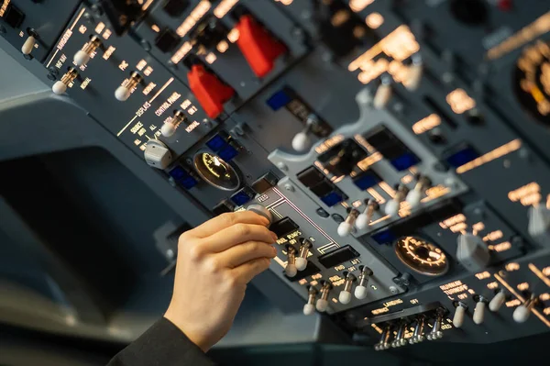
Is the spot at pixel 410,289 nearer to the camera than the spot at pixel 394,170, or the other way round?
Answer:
It looks like the spot at pixel 394,170 is nearer.
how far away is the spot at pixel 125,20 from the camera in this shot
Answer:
Looks like 114.2 cm.
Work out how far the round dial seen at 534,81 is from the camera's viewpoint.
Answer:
98.0 cm.
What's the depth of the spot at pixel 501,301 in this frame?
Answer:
It's roughly 117.2 cm from the lens.
